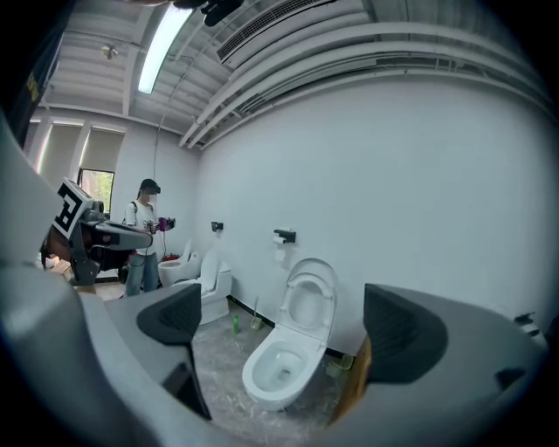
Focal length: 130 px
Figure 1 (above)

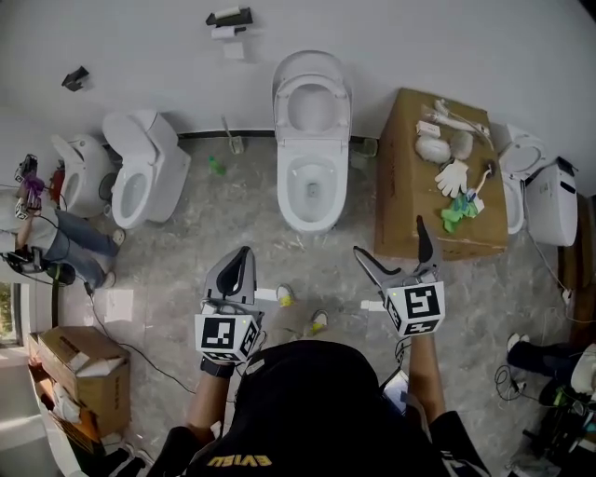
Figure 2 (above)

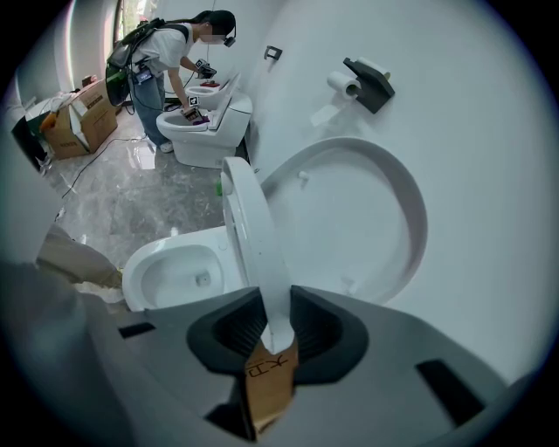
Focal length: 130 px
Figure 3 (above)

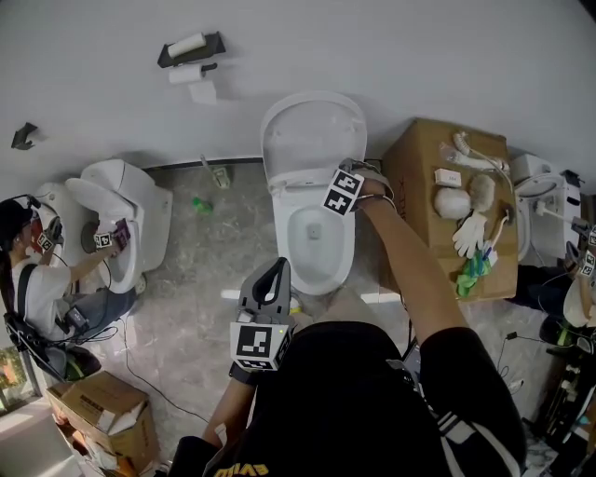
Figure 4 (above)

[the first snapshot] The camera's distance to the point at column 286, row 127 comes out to 1.2 m.
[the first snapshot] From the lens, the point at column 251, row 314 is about 1.4 m away.
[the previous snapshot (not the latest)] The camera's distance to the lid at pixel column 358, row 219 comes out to 0.2 m.
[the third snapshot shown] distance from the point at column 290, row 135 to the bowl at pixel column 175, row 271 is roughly 0.9 m
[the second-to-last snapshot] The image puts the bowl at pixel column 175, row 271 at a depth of 0.5 m.
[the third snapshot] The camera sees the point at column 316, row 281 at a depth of 0.3 m.
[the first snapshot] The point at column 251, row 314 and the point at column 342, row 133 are 2.1 m apart.
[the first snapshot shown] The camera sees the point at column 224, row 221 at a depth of 1.7 m.
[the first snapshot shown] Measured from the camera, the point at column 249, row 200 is 1.4 m away.
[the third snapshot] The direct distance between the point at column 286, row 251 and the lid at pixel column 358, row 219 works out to 0.2 m.
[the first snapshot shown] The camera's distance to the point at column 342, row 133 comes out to 0.9 m.
